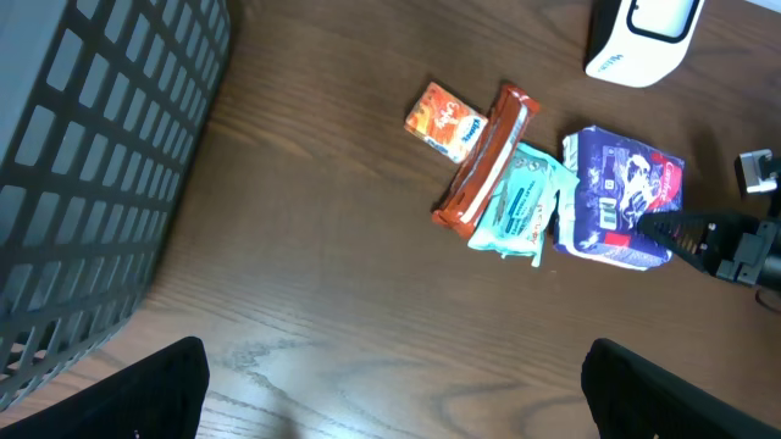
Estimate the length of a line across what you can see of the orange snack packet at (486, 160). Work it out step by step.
Actual span ≈ 17.5 cm
Opposite edges: (451, 227), (524, 92)
Span in the image = sqrt((524 - 451)^2 + (227 - 92)^2) = 153 px
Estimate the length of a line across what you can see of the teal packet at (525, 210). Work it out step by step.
Actual span ≈ 11.8 cm
Opposite edges: (503, 255), (552, 157)
Span in the image = sqrt((552 - 503)^2 + (255 - 157)^2) = 110 px
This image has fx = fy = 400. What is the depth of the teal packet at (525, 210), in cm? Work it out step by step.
Distance from the camera = focal length * actual span / span in the image = 400 * 11.8 / 110 = 42.9 cm
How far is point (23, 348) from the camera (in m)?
0.202
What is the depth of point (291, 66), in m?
0.427
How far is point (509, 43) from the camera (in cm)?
46.4
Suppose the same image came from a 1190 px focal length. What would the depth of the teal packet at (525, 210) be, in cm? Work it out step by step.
Distance from the camera = focal length * actual span / span in the image = 1190 * 11.8 / 110 = 127.7 cm
